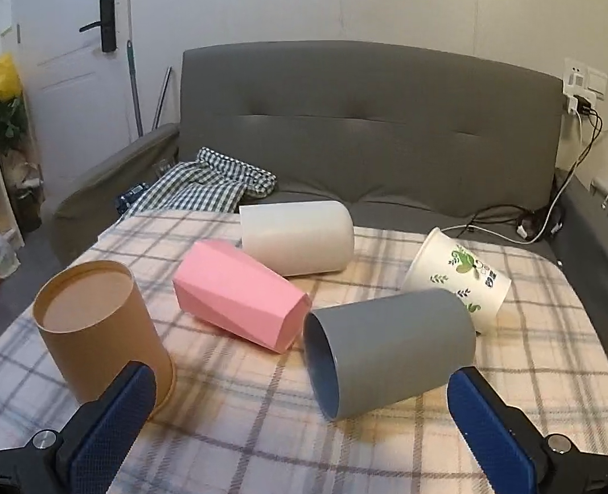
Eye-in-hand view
Between the surface at column 457, row 238 and the surface at column 174, row 119, the greater distance from the camera belongs to the surface at column 174, row 119.
Relative to the camera, the surface at column 201, row 62 sits at a depth of 969mm.
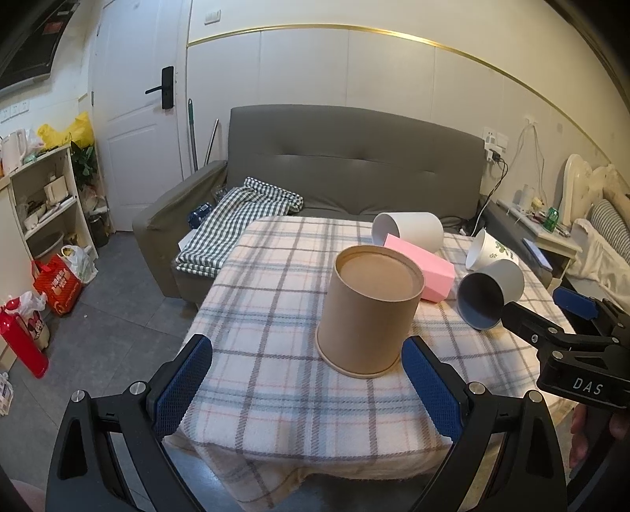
Between the surface at column 195, row 195 and the surface at column 259, row 182, the greater distance from the camera belongs to the surface at column 259, row 182.
Relative to the camera, the surface at column 404, row 300 sits at a depth of 153mm.
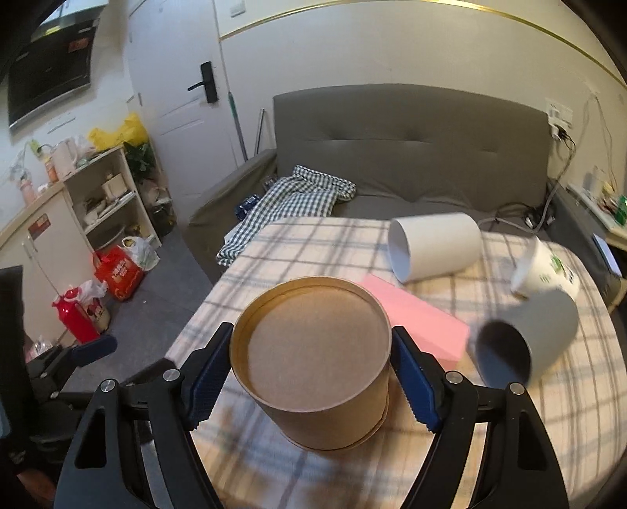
Between the surface at column 286, row 360 and the surface at column 414, row 132, the greater distance from the camera belongs to the surface at column 414, row 132.
Relative to the camera, the surface at column 477, row 350 sits at a depth of 168mm.
